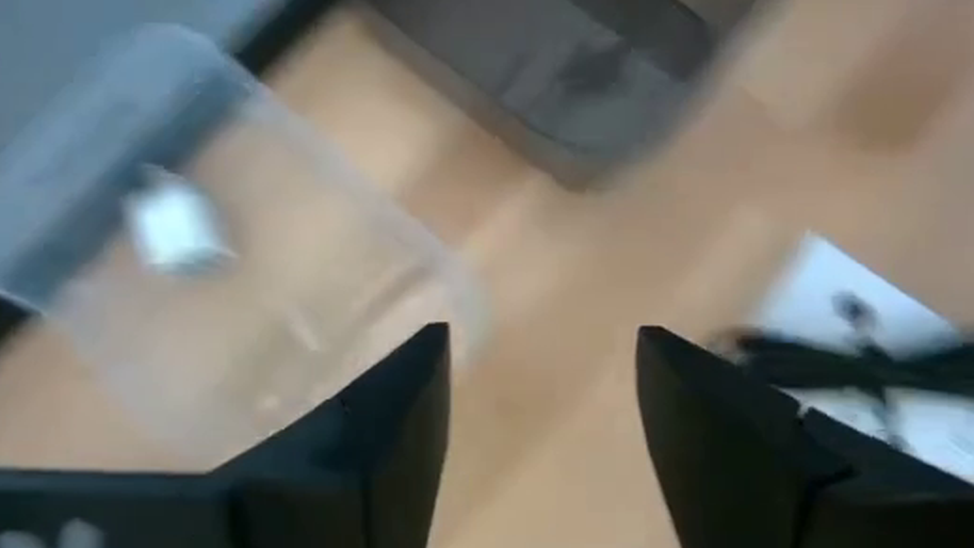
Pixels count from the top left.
Tip to tip, the small white charger block located at (178, 238) measures about 2.1 inches.
The small white charger block located at (178, 238) has a width of 1.5 inches.
The small white charger block located at (178, 238) lies at roughly 11.3 inches from the camera.
